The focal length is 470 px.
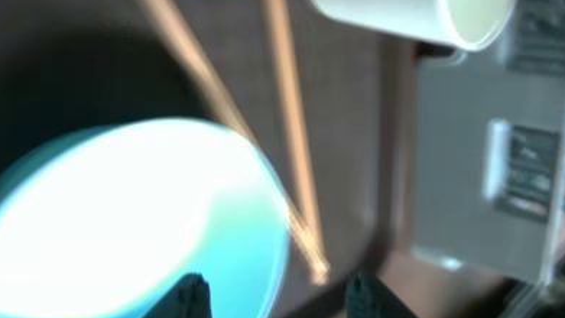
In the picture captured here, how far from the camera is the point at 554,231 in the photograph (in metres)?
0.299

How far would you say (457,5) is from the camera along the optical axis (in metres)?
0.196

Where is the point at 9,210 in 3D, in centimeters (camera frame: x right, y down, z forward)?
(-7.3, 1.4, 12.5)

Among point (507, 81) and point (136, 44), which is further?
point (507, 81)

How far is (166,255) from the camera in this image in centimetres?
21.9

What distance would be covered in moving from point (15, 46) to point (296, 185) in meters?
0.160

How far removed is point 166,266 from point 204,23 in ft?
0.368

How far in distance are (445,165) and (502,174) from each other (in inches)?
1.47

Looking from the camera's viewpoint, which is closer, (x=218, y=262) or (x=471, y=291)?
(x=218, y=262)

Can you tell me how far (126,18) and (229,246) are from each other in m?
0.108

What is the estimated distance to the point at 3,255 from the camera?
16.7cm

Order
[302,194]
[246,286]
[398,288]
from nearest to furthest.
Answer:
1. [246,286]
2. [302,194]
3. [398,288]

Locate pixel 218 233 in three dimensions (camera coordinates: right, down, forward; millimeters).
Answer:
(-30, 34, 220)

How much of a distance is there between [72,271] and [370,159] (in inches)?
7.61

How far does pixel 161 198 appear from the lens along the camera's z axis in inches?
8.10

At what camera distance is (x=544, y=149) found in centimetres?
28.5

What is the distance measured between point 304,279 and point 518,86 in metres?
0.175

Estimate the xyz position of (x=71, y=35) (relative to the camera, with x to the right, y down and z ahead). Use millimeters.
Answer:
(-77, -45, 167)

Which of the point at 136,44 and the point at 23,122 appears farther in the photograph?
the point at 136,44

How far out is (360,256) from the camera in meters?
0.333

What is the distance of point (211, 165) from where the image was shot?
195 mm

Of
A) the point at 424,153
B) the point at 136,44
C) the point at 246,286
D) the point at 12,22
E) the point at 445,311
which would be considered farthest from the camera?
the point at 445,311

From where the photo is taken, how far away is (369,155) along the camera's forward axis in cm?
31.0
